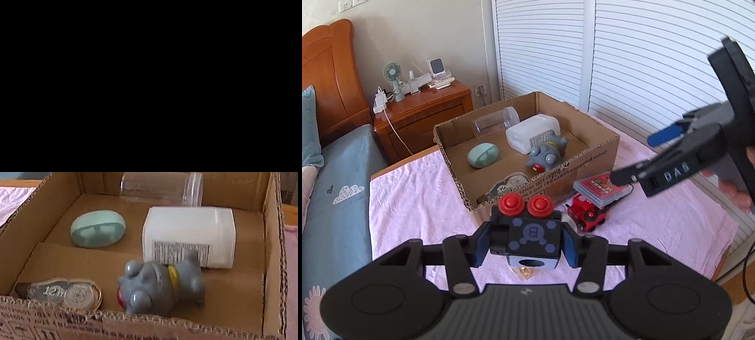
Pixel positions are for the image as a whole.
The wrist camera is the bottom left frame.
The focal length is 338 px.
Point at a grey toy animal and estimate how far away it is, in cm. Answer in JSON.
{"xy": [161, 288], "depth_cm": 26.4}
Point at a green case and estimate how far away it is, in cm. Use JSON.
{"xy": [98, 229], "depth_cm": 33.8}
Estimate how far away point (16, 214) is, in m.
0.30
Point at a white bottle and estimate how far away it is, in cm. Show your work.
Location: (191, 236)
Edges: (142, 233), (236, 238)
Span in the image = sqrt((236 - 142)**2 + (238 - 233)**2) = 94 px
True span ~ 8.3 cm
Distance = focal length * true span / span in the image = 338 * 8.3 / 94 = 29.8 cm
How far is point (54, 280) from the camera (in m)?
0.30
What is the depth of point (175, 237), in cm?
29.5
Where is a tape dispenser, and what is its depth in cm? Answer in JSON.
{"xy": [64, 294], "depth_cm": 28.9}
